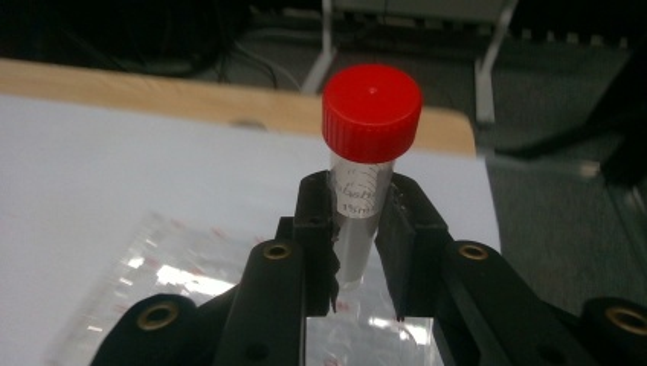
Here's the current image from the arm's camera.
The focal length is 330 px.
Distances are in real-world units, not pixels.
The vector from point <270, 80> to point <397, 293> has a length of 1.59 m.
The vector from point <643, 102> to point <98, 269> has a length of 1.30 m.
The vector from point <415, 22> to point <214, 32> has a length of 1.11 m.
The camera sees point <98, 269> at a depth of 0.24 m.
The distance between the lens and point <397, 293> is 0.08 m.
